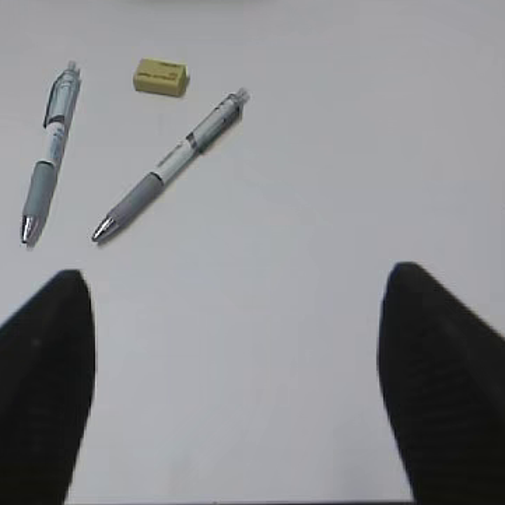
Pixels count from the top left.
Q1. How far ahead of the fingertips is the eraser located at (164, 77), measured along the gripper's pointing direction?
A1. ~349 millimetres

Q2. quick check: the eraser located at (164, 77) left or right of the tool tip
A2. Left

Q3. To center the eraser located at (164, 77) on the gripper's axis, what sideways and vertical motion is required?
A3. 44 millimetres to the left, then 57 millimetres down

